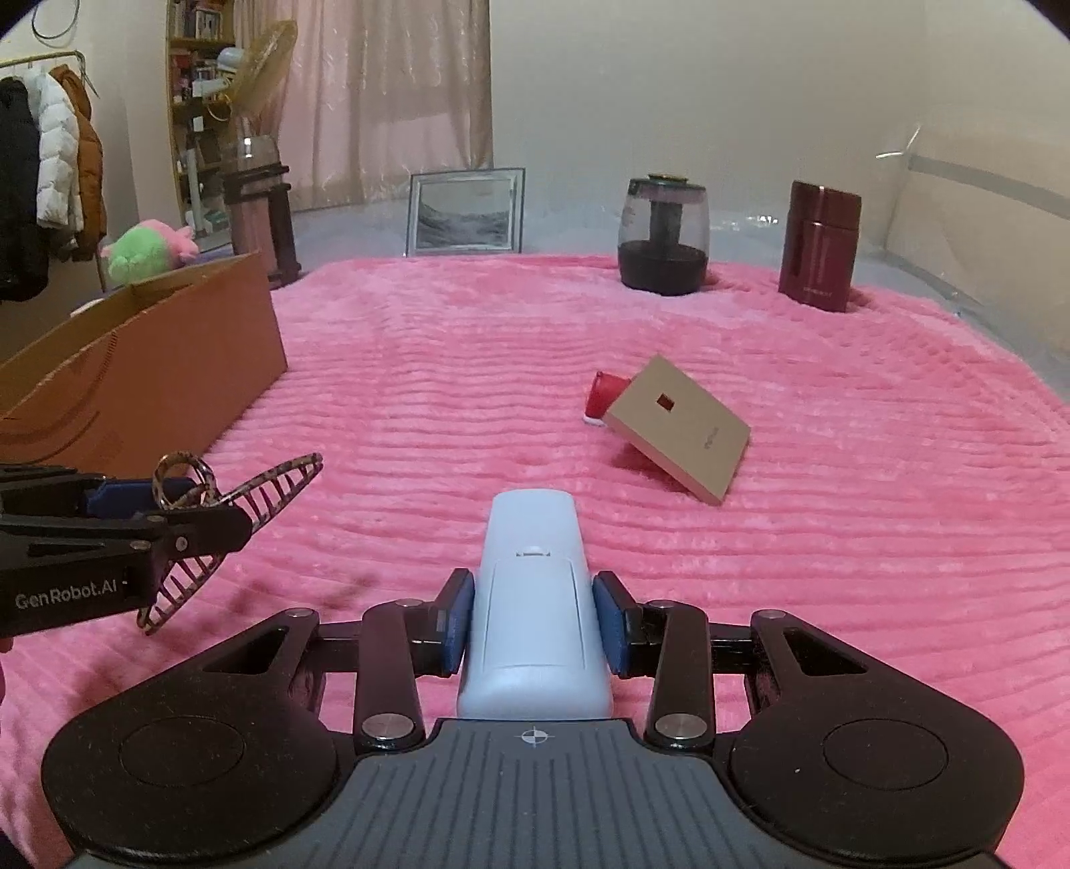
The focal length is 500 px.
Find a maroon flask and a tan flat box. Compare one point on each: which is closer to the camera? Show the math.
Maroon flask: at (820, 248), depth ≈ 57.0 cm
Tan flat box: at (679, 428), depth ≈ 30.8 cm
Comparison: 30.8 < 57.0
Closer to the camera: tan flat box
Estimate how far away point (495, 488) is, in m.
0.300
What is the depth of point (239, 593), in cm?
23.1
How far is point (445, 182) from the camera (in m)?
0.810
